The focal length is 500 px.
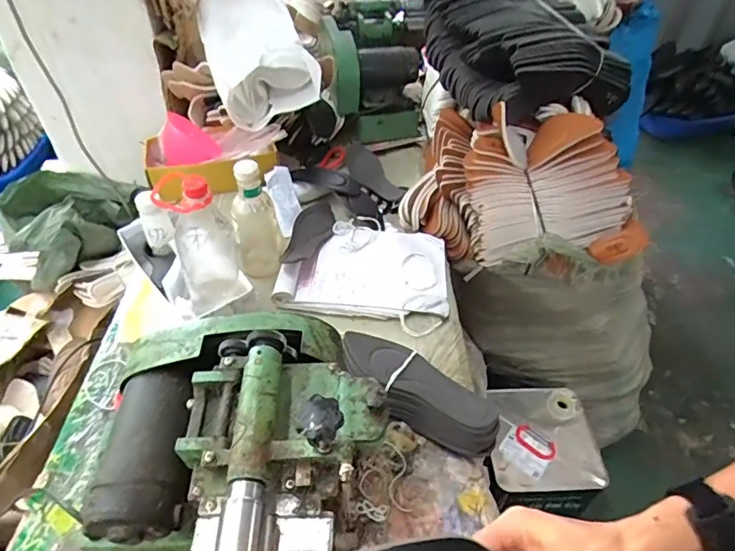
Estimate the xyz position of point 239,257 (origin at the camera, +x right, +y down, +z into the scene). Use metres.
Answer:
(-0.230, -0.032, 0.909)

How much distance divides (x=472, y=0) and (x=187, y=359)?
72.0 cm

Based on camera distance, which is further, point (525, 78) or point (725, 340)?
point (725, 340)

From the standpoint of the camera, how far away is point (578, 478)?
1.040m

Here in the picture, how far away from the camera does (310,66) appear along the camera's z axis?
1.014 meters

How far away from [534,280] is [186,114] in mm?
844

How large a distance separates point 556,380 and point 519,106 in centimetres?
66.0

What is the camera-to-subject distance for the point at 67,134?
115.1cm

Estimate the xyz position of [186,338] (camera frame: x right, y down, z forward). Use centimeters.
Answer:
(-20.4, 7.1, 56.8)

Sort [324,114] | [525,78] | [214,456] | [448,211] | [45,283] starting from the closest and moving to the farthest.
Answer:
[214,456] < [525,78] < [448,211] < [324,114] < [45,283]

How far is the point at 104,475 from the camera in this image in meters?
0.495

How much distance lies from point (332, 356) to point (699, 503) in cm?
35.7

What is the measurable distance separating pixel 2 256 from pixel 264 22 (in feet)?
3.177

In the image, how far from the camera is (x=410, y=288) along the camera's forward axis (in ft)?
3.010

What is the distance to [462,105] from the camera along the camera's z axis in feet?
3.115

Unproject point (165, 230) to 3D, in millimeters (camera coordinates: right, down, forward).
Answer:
(-347, -77, 868)

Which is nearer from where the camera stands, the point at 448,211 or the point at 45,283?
the point at 448,211

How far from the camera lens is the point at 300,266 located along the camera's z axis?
0.906m

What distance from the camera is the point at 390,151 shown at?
1.223 metres

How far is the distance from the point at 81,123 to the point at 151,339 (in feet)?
2.595

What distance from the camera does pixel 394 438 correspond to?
0.688 metres

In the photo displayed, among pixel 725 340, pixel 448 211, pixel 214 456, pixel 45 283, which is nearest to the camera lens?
pixel 214 456

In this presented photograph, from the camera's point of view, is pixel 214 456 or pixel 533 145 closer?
pixel 214 456
